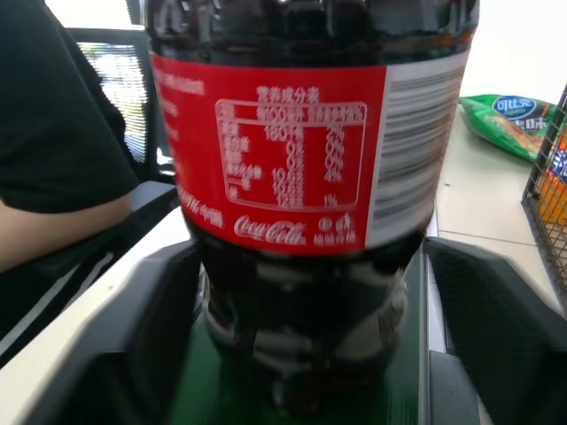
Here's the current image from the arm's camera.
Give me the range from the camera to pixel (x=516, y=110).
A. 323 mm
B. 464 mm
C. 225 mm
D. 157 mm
B

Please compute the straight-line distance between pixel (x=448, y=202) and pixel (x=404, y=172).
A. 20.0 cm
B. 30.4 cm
B

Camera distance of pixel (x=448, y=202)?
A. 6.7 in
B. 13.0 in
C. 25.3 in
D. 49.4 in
B

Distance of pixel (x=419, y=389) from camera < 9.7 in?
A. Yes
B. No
A

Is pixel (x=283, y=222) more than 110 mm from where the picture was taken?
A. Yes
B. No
B

